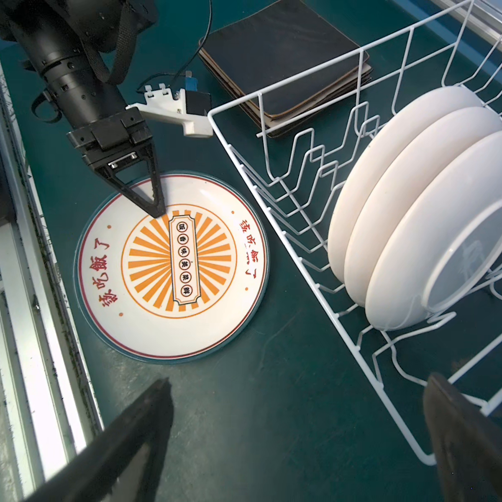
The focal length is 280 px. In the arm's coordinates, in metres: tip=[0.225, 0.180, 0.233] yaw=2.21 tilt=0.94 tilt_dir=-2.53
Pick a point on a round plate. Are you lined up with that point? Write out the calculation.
Round plate: at (171, 276)
Going straight down, the gripper lands at: (283, 392)
Gap right in the picture: about -0.136 m
Gap up in the picture: about 0.114 m
Picture right, in the arm's axes = (cos(yaw), sin(yaw)) = (cos(2.21), sin(2.21)) = (-0.597, 0.803)
Picture up, in the arm's axes = (-sin(yaw), cos(yaw)) = (-0.803, -0.597)
Move = gap right * picture right + gap up * picture up = -0.136 * (-0.597, 0.803) + 0.114 * (-0.803, -0.597) = (-0.010, -0.177) m
Goal = tip + move = (0.225, 0.180) + (-0.010, -0.177) = (0.215, 0.003) m
Length of the move = sqrt((-0.010)^2 + (-0.177)^2) = 0.177 m
Lined up (within 0.02 m)? 0.177 >= 0.02, so no
